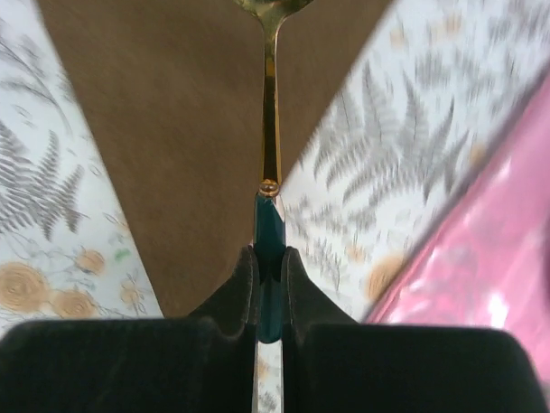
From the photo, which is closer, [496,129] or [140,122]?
[140,122]

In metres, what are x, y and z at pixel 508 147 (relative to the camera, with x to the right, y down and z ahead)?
(0.172, -0.043, 0.258)

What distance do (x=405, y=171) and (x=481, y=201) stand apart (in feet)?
0.20

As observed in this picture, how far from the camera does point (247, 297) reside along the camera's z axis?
91 mm

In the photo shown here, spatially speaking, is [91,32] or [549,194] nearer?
[91,32]

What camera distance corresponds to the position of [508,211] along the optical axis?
270 mm

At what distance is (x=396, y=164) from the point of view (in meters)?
0.27

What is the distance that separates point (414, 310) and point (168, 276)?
19.6 centimetres

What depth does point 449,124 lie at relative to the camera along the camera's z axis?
0.876 ft

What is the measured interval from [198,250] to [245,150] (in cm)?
8.2

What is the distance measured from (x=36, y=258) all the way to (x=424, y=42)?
321mm

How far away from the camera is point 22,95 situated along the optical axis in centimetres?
23.3

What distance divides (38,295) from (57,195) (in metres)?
0.08

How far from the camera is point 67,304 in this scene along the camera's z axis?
0.879ft

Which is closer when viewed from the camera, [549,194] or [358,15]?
[358,15]

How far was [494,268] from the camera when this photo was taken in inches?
11.23

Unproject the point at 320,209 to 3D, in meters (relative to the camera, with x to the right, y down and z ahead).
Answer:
(0.035, 0.002, 0.272)

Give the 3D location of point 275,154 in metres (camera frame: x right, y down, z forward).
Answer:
(0.000, -0.019, 0.132)

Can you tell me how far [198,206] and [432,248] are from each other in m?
0.18

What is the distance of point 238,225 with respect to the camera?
0.865 feet

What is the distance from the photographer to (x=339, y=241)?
279 millimetres
